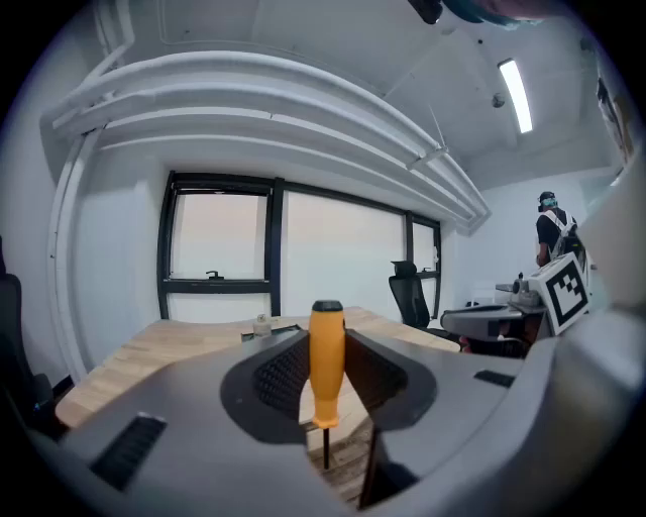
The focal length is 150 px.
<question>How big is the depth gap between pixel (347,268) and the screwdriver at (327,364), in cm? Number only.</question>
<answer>134.4</answer>
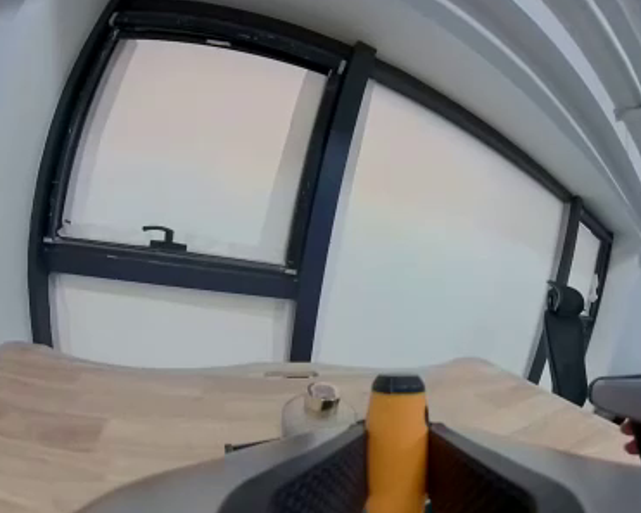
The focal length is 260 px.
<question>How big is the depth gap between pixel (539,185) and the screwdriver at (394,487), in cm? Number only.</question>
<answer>109.5</answer>
